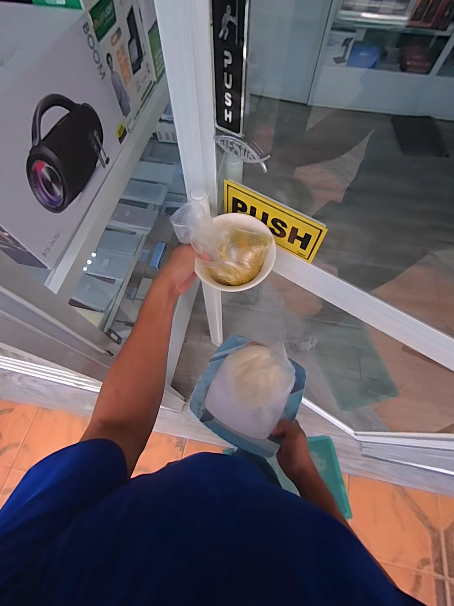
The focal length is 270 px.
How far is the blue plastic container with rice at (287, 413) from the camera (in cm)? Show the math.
Opposite edges: (202, 373), (294, 419)
Real size ≈ 21.6 cm
Size in pixels = sqrt((294 - 202)^2 + (419 - 373)^2) = 103 px
Depth = focal length * real size / size in pixels = 270 * 21.6 / 103 = 56.6 cm
